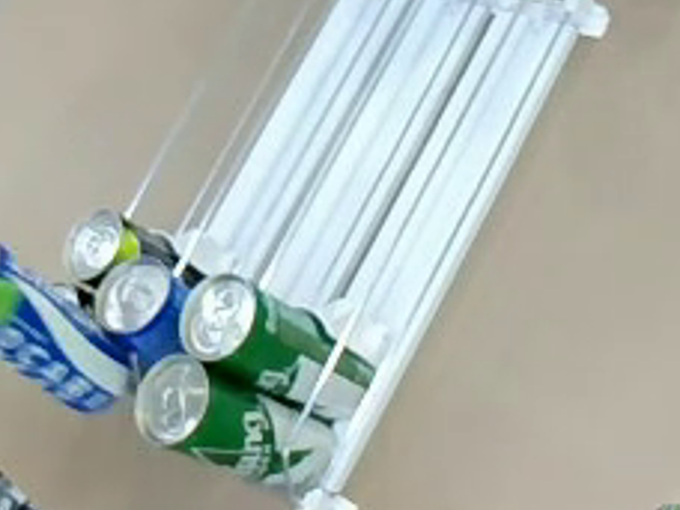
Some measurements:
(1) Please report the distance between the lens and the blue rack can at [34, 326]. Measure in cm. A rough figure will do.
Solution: 57 centimetres or so.
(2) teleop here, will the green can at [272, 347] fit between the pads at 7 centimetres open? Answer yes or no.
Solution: yes
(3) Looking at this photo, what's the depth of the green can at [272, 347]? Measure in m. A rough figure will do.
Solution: It's 0.59 metres away.
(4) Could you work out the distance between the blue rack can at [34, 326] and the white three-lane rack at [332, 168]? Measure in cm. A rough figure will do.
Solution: Roughly 27 centimetres in a straight line.
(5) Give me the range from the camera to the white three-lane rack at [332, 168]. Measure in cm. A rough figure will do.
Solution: The depth is 78 centimetres.
